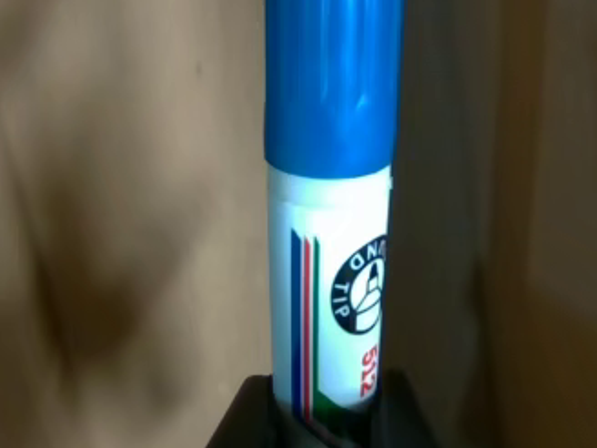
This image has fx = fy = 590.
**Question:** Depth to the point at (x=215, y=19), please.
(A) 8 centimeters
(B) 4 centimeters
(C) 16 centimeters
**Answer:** (C)

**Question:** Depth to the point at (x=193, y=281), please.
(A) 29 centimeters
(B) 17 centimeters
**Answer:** (B)

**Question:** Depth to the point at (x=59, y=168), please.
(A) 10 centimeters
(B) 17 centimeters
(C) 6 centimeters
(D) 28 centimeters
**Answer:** (B)

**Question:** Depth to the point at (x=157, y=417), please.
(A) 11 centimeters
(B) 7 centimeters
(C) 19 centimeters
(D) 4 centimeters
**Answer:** (C)

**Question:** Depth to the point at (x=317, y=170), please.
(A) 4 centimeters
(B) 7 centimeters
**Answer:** (B)

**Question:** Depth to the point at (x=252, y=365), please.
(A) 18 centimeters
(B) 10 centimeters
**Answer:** (A)

